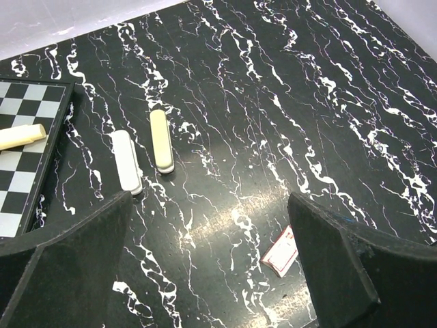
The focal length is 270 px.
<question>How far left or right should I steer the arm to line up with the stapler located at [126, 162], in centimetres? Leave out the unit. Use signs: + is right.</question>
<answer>-14.0</answer>
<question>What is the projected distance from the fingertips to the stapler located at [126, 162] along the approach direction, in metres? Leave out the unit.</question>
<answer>0.202</answer>
